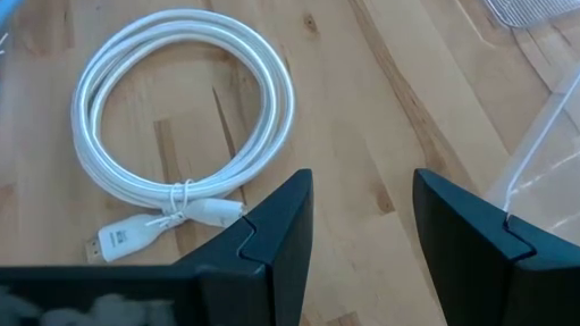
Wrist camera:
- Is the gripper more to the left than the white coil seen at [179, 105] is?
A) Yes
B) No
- B)
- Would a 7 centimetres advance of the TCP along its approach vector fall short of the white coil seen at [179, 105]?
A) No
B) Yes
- B)
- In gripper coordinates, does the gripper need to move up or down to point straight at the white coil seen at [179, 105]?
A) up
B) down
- B)
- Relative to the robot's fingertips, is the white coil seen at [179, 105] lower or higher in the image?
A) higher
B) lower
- A)
